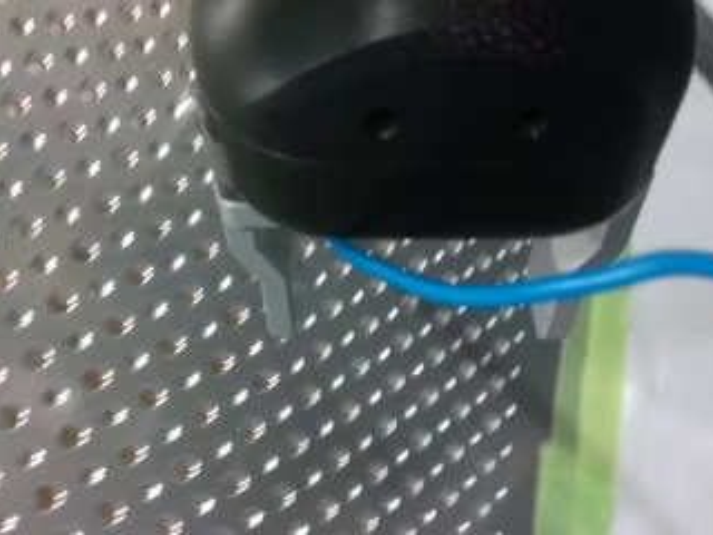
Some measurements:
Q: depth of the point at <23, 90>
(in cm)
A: Roughly 24.7 cm
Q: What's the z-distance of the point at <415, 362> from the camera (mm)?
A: Roughly 311 mm
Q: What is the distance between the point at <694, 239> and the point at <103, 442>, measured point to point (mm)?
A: Roughly 417 mm
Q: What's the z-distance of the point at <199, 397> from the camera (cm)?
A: Roughly 25.2 cm
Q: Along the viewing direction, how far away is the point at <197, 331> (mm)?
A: Roughly 258 mm
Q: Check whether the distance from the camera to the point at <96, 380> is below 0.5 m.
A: Yes
